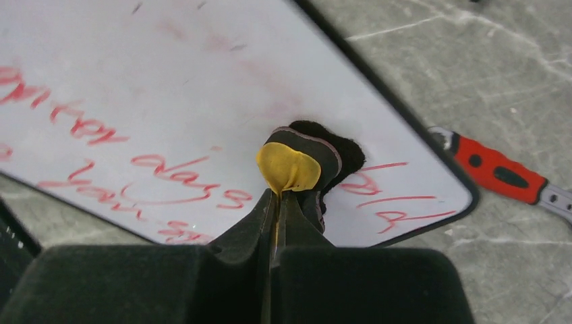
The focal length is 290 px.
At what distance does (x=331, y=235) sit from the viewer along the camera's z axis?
0.635 feet

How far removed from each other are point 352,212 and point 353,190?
0.063 feet

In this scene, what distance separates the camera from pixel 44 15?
0.115 meters

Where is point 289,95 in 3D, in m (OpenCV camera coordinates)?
(-0.001, -0.029, 0.128)

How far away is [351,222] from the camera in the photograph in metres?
0.181

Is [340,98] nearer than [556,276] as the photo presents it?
Yes

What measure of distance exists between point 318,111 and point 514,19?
27.0cm

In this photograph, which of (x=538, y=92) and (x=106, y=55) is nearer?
(x=106, y=55)

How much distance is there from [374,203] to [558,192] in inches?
9.77

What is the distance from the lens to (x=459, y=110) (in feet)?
0.913

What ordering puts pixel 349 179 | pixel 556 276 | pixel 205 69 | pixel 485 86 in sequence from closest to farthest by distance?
pixel 205 69 < pixel 349 179 < pixel 485 86 < pixel 556 276

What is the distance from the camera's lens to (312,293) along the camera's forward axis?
30mm

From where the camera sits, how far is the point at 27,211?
9.86 inches

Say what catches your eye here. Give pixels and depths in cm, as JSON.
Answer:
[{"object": "yellow-black eraser block", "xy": [297, 163], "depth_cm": 13.1}]

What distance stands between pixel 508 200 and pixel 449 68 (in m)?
0.147

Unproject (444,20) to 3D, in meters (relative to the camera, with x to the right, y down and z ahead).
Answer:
(0.142, -0.129, 0.268)

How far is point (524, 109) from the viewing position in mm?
285

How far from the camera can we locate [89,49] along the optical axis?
0.123 meters
